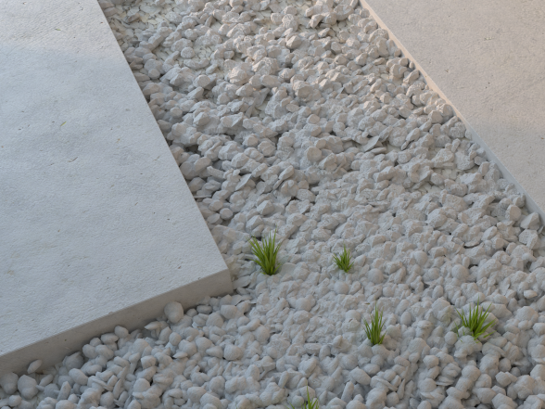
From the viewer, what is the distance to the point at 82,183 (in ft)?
7.41

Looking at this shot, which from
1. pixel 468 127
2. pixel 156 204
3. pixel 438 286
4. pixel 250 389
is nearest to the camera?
pixel 250 389

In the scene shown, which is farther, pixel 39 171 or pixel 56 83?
pixel 56 83

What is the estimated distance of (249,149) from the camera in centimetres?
235

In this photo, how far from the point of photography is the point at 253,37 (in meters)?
2.72

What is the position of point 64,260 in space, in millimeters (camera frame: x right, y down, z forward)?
(-523, 141, 2089)

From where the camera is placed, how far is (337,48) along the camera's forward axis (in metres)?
2.70

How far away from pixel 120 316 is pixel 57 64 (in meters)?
0.98

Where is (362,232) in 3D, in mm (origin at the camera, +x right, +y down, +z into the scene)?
(241, 74, 2171)

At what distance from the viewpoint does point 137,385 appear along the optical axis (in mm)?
1896

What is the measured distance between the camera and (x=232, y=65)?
2630mm

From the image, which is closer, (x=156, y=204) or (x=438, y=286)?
(x=438, y=286)

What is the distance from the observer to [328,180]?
2.32 meters

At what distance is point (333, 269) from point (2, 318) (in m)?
0.82

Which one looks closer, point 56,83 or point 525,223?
point 525,223

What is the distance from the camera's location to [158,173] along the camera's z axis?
226 cm

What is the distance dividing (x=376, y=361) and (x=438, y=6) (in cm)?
138

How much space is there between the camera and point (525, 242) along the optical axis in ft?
7.01

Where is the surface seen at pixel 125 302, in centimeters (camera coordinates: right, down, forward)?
(-35, 24, 199)

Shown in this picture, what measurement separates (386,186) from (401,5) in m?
0.80

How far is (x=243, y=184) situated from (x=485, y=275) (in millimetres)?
707

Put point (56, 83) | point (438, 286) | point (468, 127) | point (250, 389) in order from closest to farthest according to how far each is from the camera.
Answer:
point (250, 389) → point (438, 286) → point (468, 127) → point (56, 83)

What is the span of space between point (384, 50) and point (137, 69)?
810mm
